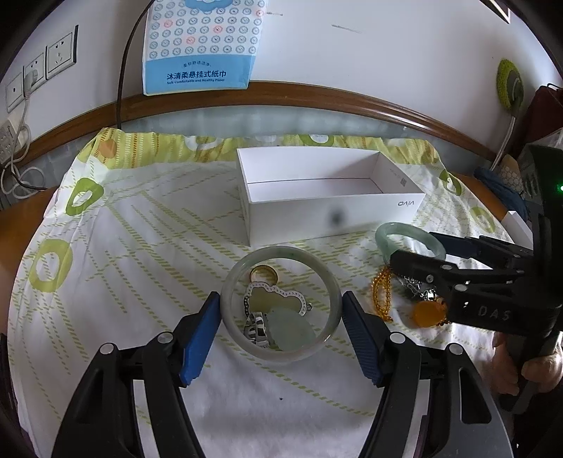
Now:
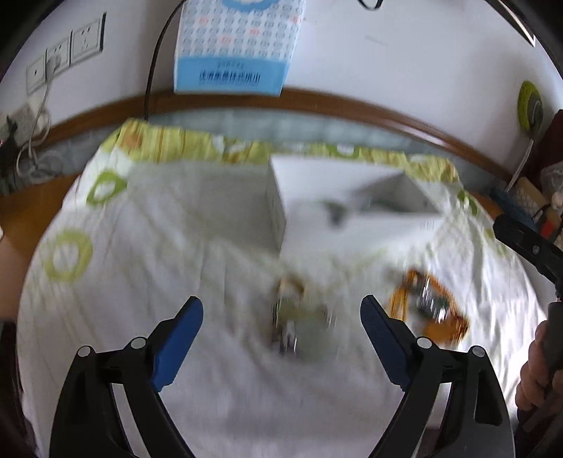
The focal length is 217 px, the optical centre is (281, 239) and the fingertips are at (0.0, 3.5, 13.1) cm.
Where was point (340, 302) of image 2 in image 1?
[316, 289]
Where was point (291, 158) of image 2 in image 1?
[258, 148]
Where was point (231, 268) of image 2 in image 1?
[202, 262]
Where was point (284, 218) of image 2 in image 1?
[249, 207]
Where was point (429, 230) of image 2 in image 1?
[411, 210]
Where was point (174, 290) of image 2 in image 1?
[149, 289]
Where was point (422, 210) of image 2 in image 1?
[401, 191]
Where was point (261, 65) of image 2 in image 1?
[226, 60]
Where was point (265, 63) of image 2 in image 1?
[230, 58]
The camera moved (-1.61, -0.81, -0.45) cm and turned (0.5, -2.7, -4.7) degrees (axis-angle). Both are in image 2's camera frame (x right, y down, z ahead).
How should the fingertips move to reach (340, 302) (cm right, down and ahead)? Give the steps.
In image 1: (316, 289)
Lens distortion: too large to triangulate
Estimated depth ≈ 16.2 cm
Right of the camera ≈ 4.6 cm
Down from the camera ≈ 5.0 cm
From the fingertips = (right, down, depth) - fingertips = (4.6, 5.0, 16.2) - (0.0, 3.5, 13.1) = (4.6, 1.5, 3.1) cm
Is that point where the fingertips would close? no
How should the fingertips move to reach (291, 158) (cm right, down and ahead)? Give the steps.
In image 1: (258, 148)
Lens distortion: too large to triangulate
Estimated depth ≈ 21.5 cm
Right of the camera ≈ 1.0 cm
Down from the camera ≈ -8.4 cm
From the fingertips = (right, down, depth) - fingertips = (1.0, -8.4, 21.5) - (0.0, 3.5, 13.1) = (1.0, -11.9, 8.4) cm
Is that point where the fingertips would close? no
